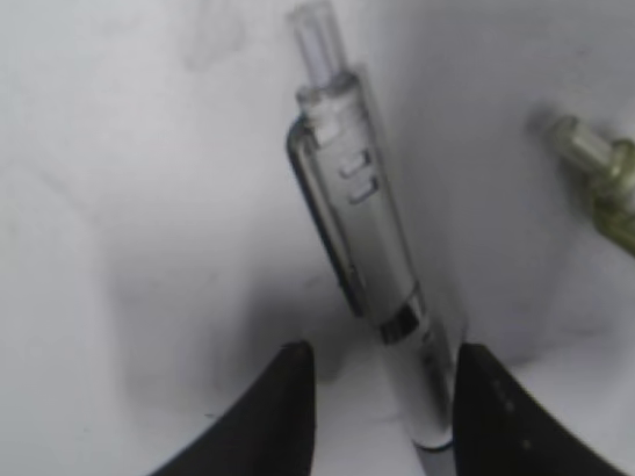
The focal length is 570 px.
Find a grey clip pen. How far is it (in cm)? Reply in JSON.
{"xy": [333, 144], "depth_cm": 9.9}
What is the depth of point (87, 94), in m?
0.100
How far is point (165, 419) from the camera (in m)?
0.143
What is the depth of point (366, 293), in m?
0.115
